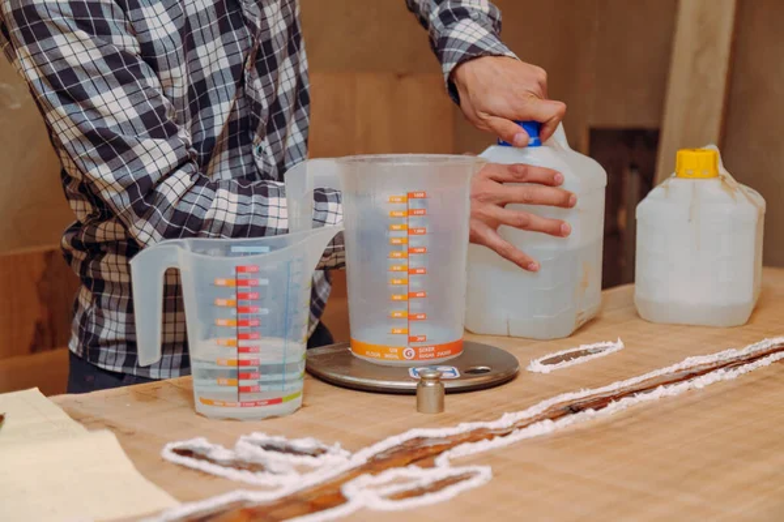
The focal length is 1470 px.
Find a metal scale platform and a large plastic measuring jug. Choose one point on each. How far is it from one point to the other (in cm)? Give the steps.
Metal scale platform: at (405, 377), depth ~ 136.3 cm
Large plastic measuring jug: at (235, 317), depth ~ 128.6 cm
Offset across the image ~ 16.1 cm
Depth offset = 136.3 - 128.6 = 7.7 cm
Distance = sqrt(offset across the image**2 + depth offset**2) = sqrt(16.1**2 + 7.7**2) = 17.8 cm
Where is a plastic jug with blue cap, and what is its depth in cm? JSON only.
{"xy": [557, 257], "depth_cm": 156.8}
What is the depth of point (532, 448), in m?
1.220
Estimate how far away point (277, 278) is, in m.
1.292
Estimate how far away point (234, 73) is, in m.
1.644
